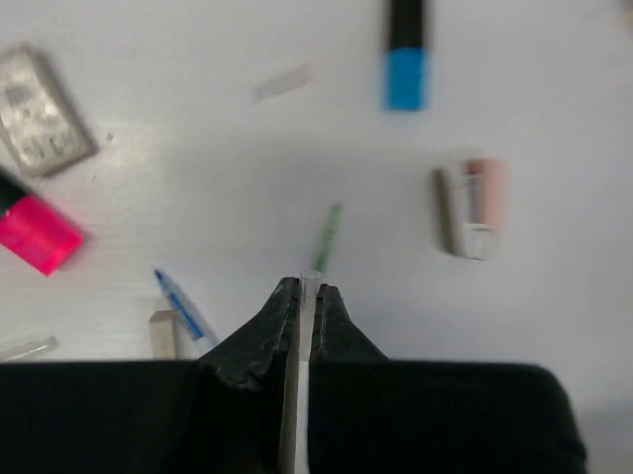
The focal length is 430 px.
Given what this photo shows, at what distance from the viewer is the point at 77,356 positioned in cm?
24.3

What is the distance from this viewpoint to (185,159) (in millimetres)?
248

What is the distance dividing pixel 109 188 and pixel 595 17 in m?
0.372

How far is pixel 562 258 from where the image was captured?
34.8 centimetres

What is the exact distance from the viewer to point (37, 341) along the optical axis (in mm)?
236

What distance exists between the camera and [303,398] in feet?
0.141

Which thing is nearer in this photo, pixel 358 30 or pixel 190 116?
pixel 190 116

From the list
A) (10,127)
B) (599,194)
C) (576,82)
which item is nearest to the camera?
(10,127)

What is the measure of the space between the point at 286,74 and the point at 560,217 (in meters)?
0.247

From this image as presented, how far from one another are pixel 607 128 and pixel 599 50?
62mm

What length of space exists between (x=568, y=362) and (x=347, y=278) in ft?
0.759

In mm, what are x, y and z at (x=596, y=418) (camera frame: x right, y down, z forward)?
(264, 171, 388)

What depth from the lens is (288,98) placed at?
26.2cm

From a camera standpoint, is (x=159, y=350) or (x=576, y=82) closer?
(x=159, y=350)

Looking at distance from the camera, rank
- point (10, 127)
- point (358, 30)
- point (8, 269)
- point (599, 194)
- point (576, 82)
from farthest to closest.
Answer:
point (599, 194)
point (576, 82)
point (358, 30)
point (8, 269)
point (10, 127)

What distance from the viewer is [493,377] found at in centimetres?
3.3

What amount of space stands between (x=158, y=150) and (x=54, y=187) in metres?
0.056

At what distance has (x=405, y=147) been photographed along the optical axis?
0.290 m

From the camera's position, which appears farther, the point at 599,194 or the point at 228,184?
the point at 599,194

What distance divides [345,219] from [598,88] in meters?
0.241

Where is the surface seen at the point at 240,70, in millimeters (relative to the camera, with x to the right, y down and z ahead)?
(-44, -97, 251)

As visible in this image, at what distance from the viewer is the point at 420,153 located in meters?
0.295

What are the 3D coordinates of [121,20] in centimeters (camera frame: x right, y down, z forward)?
(-10.3, -11.5, 22.9)
